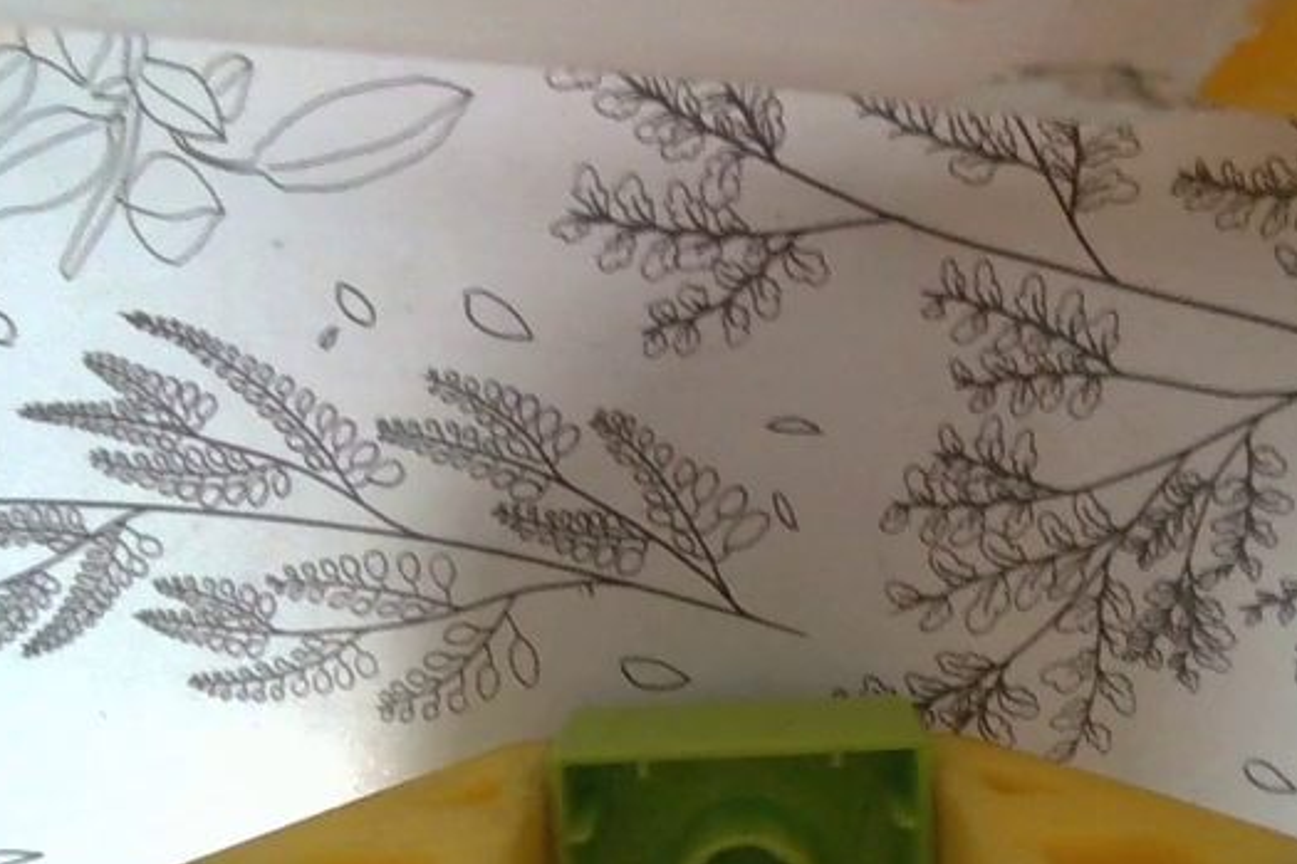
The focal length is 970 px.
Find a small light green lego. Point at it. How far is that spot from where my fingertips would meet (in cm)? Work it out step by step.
Where the fingertips would meet: at (739, 780), depth ≈ 9.3 cm
Small light green lego: at (746, 847), depth ≈ 8.2 cm
Forward = object depth − fingertip depth = 8.2 − 9.3 = -1.1 cm
Right of the fingertips ≈ 0.0 cm
Down from the fingertips ≈ 0.1 cm
Distance = √(forward² + right² + down²) = √((-1.1)² + 0.0² + 0.1²) = 1.1 cm
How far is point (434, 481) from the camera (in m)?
0.09
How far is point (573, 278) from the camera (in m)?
0.09
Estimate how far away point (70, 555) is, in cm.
9.2
